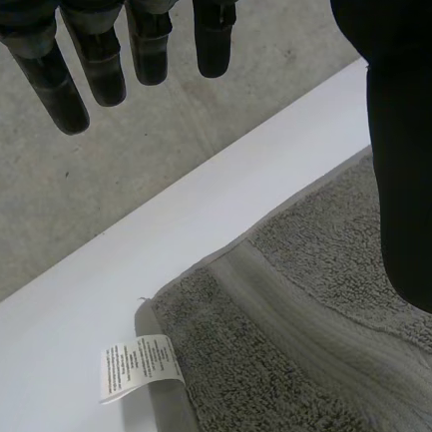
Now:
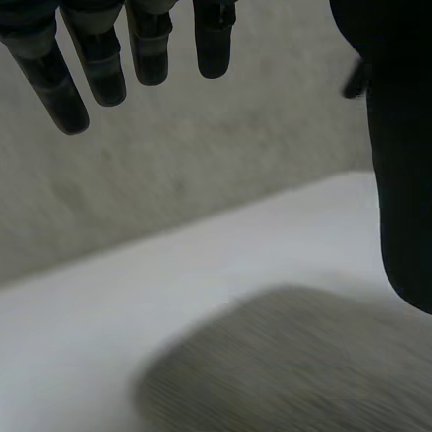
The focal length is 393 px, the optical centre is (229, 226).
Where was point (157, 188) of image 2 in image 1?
[269, 62]
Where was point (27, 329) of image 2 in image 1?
[209, 202]
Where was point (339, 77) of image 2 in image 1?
out of view
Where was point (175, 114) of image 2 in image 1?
out of view
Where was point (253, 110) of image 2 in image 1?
out of view
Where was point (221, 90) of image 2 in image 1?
out of view
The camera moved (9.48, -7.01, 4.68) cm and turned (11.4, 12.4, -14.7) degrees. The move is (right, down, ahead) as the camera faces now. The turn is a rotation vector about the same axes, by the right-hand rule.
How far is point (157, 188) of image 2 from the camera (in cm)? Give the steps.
Same point in image 1: (269, 62)
Lens distortion: small
Without the rotation = (269, 62) rotated by (-11.4, -12.4, 14.7) degrees = (213, 152)
Shift in x = 213 − 157 = 56 px
Pixels from centre = 213 − 229 = -16 px
Depth = (focal length × move right − pixels from centre × move ahead) / shift = (393 × 9.48 − (-16) × 4.68) / 56 = (3725.64 − (-74.88)) / 56 = 3800.52 / 56 = 67.9 cm
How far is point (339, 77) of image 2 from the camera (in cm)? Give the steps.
Same point in image 1: out of view, so can't triangulate
Depth by eye ≈ 86.8 cm
